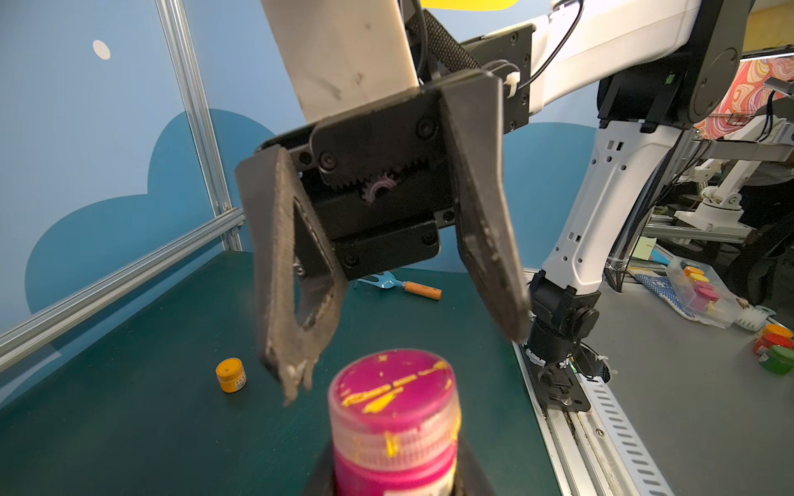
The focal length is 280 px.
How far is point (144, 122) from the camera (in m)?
0.512
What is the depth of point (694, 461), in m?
0.353
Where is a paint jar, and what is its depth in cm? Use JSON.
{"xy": [395, 467], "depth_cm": 6.0}
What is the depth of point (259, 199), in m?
0.099
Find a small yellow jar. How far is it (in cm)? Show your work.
Location: (230, 375)
Opposite edges: (226, 359), (235, 391)
Apparent size = sqrt((235 - 226)^2 + (391 - 359)^2) = 33 px
Real size: about 4.4 cm
Distance = focal length * real size / apparent size = 280 * 4.4 / 33 = 37.3 cm
